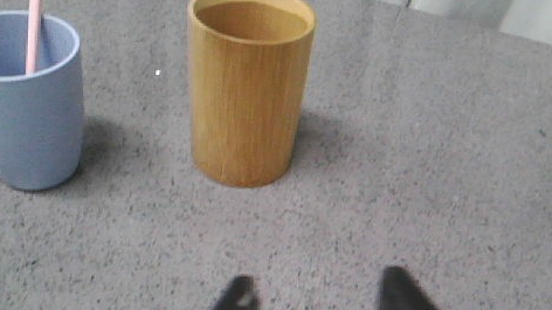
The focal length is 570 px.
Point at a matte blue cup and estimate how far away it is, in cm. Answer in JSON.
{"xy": [22, 118], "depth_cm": 34.7}
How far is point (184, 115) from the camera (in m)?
0.49
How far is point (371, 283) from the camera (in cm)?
38.7
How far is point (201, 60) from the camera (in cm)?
36.1
